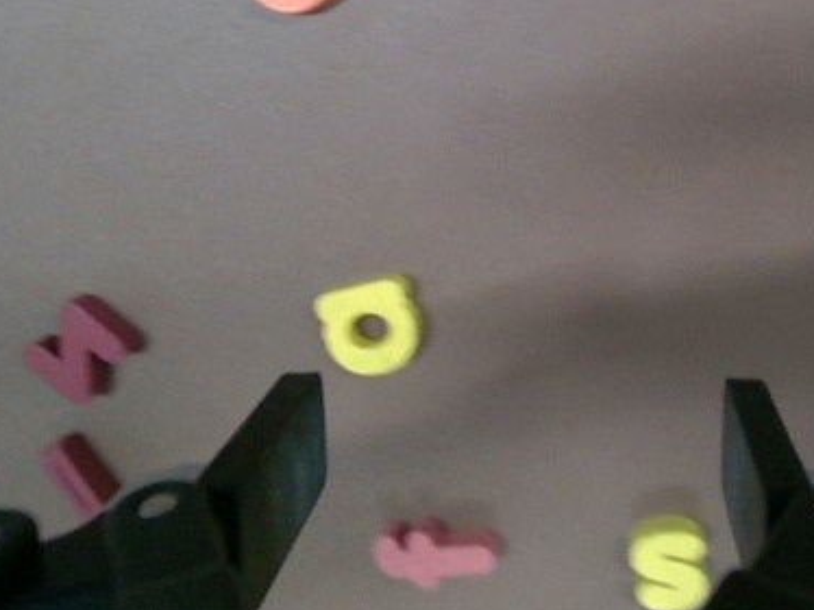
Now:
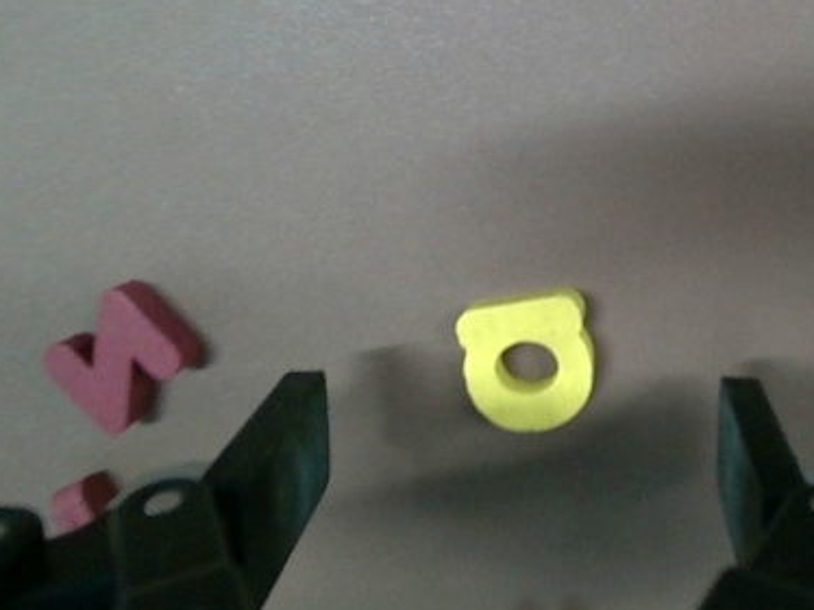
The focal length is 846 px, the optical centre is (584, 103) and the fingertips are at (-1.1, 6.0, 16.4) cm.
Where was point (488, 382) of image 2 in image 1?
[342, 343]
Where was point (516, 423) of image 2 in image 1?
[367, 370]
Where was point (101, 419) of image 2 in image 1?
[69, 395]
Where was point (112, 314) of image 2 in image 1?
[70, 320]
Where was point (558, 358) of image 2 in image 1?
[391, 323]
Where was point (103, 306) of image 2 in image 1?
[63, 314]
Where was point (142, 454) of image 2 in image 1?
[105, 418]
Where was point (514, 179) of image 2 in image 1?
[351, 198]
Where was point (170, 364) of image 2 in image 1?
[118, 352]
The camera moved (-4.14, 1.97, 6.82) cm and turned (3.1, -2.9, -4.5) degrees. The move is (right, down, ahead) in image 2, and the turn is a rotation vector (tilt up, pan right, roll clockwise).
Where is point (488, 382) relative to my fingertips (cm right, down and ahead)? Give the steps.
Match in image 1: (342, 343)
Lens distortion: small
With the camera's turn undone = (342, 343) rotated by (-3.1, 2.9, 4.5) degrees = (364, 371)
Shift in x = 364 - 488 = -124 px
Pixels from centre = 364 - 584 = -220 px
Depth = (focal length * move right - pixels from centre * move ahead) / shift = (846 * (-4.14) - (-220) * 6.82) / (-124) = (-3502.44 - (-1500.4)) / (-124) = -2002.04 / (-124) = 16.1 cm
Right of the camera = (x - centre x) * depth / focal length = (488 - 584) * 16.1 / 846 = -1.8 cm
Down from the camera = (y - centre y) * depth / focal length = (382 - 103) * 16.1 / 846 = 5.3 cm
From the fingertips = (right, down, depth) - fingertips = (-1.8, 5.3, 16.1) - (-1.1, 6.0, 16.4) = (-0.7, -0.7, -0.3) cm
Between the fingers? yes
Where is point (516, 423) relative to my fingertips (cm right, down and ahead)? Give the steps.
Match in image 1: (367, 370)
Lens distortion: small
With the camera's turn undone = (367, 370) rotated by (-3.1, 2.9, 4.5) degrees = (386, 401)
Shift in x = 386 - 516 = -130 px
Pixels from centre = 386 - 584 = -198 px
Depth = (focal length * move right - pixels from centre * move ahead) / shift = (846 * (-4.14) - (-198) * 6.82) / (-130) = (-3502.44 - (-1350.36)) / (-130) = -2152.08 / (-130) = 16.6 cm
Right of the camera = (x - centre x) * depth / focal length = (516 - 584) * 16.6 / 846 = -1.3 cm
Down from the camera = (y - centre y) * depth / focal length = (423 - 103) * 16.6 / 846 = 6.3 cm
From the fingertips = (right, down, depth) - fingertips = (-1.3, 6.3, 16.6) - (-1.1, 6.0, 16.4) = (-0.2, 0.3, 0.2) cm
Between the fingers? yes
